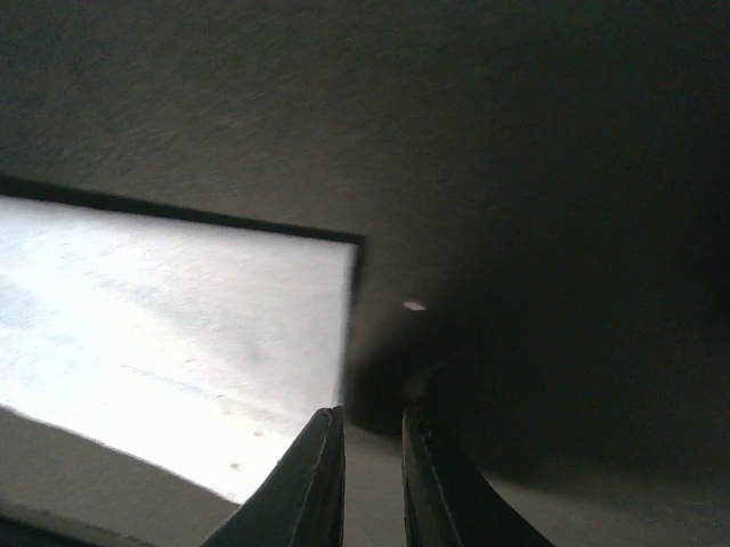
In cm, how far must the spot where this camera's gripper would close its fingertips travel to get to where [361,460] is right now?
1.5

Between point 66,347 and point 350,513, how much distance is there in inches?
3.41

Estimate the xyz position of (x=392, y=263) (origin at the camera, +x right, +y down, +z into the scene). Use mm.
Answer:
(6, -2, 89)

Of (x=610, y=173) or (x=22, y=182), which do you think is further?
(x=22, y=182)

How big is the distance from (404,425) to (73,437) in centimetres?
10.1

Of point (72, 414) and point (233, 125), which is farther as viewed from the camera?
point (72, 414)

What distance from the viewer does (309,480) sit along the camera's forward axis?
6.3 centimetres

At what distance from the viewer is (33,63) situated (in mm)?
95

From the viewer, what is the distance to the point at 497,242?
0.083 meters

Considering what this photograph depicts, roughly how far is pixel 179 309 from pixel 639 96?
0.101 meters

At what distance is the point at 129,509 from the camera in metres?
0.133

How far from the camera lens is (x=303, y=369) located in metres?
0.102

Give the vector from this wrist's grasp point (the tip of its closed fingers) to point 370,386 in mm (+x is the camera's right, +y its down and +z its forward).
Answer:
(-1, -8, 3)

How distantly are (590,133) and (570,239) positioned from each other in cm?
1.8

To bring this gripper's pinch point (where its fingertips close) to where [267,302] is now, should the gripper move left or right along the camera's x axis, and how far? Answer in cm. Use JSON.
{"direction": "left", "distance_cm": 2.3}

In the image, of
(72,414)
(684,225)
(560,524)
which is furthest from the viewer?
(72,414)

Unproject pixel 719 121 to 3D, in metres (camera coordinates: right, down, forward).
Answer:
(0.056, -0.024, 0.069)

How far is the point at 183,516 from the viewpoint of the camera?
0.419ft

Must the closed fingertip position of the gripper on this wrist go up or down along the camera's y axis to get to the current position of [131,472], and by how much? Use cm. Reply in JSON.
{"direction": "down", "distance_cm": 2.4}

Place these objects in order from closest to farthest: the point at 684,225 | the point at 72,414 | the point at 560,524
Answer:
the point at 684,225
the point at 560,524
the point at 72,414

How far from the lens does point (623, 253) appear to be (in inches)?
3.08

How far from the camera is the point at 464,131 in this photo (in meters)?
0.079

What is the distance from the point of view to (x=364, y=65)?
0.079 meters

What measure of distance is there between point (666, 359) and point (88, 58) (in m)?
0.129

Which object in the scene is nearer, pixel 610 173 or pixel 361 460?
pixel 610 173

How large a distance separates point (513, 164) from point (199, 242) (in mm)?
67

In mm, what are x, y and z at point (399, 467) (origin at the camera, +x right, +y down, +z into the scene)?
(9, 45, 104)
